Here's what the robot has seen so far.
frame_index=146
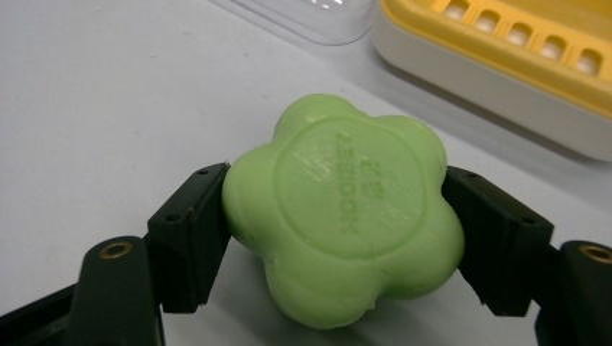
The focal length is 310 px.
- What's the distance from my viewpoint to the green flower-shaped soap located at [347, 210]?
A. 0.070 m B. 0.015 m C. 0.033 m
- A.
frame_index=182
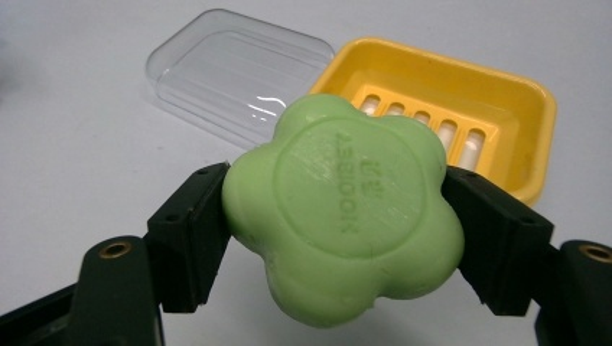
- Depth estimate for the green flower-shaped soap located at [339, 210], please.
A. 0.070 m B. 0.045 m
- A.
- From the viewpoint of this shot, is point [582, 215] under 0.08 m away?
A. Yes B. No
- B.
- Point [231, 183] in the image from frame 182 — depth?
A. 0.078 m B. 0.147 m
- A.
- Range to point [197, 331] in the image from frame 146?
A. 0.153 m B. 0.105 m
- B.
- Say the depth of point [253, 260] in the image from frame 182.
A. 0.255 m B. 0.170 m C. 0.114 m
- B.
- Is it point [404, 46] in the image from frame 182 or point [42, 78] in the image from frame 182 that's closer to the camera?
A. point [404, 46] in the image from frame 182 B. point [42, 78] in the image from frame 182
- A.
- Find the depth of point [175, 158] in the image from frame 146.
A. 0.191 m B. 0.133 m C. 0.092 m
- B.
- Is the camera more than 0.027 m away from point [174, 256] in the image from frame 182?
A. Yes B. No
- A.
